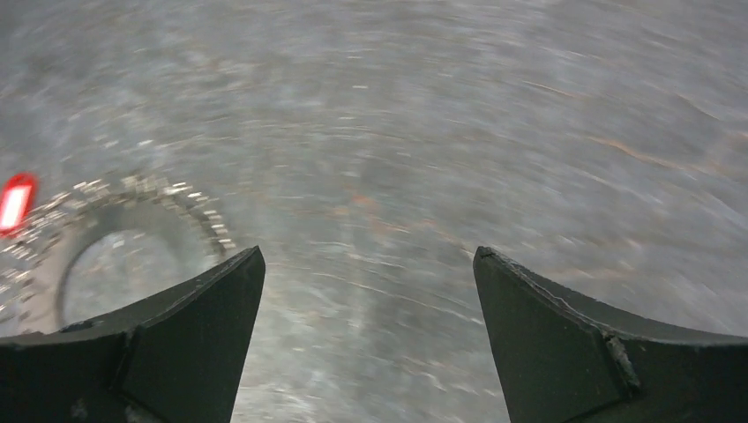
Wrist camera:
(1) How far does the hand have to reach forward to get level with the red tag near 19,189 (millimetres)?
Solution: 105 mm
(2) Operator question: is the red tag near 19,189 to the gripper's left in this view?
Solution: yes
